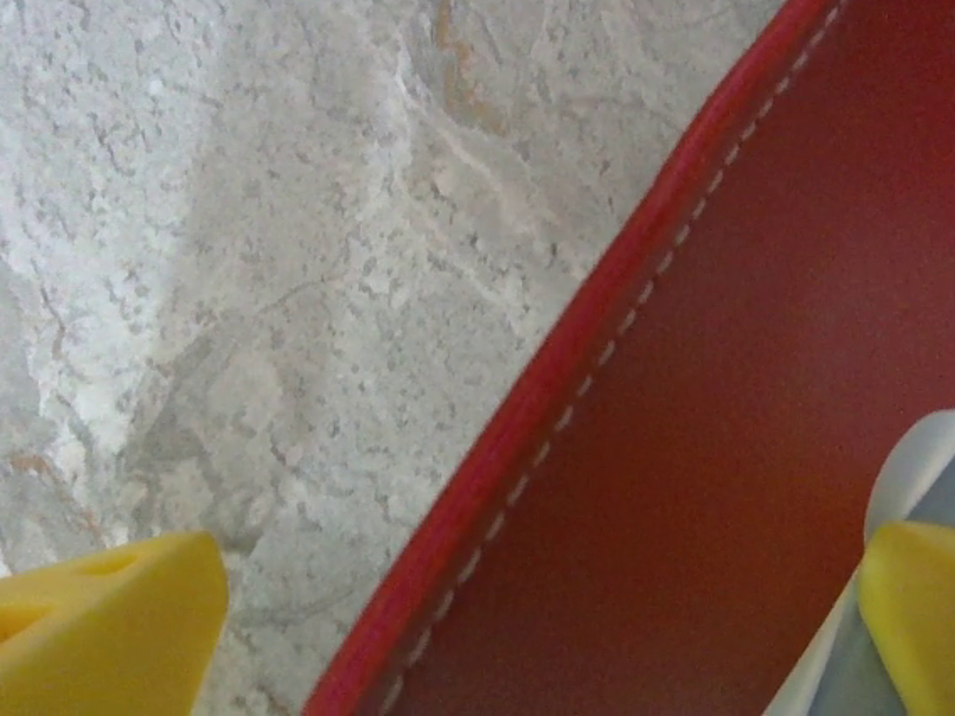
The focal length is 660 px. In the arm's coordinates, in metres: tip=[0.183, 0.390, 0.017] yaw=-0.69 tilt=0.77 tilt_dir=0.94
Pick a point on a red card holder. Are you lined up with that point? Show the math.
Red card holder: pixel (637, 546)
Going straight down, the gripper lands at: (550, 560)
Offset right in the image ≈ 0.011 m
Offset up in the image ≈ 0.003 m
Image right, in the arm's axes = (cos(yaw), sin(yaw)) = (cos(-0.69), sin(-0.69)) = (0.771, -0.637)
Image up, in the arm's axes = (-sin(yaw), cos(yaw)) = (0.637, 0.771)
Move = offset right × image right + offset up × image up = 0.011 × (0.771, -0.637) + 0.003 × (0.637, 0.771) = (0.010, -0.005) m
Goal = tip + move = (0.183, 0.390) + (0.010, -0.005) = (0.193, 0.385) m
Distance to move = √(0.010² + (-0.005)²) = 0.011 m
Lined up (within 0.02 m)? 0.011 < 0.02, so yes
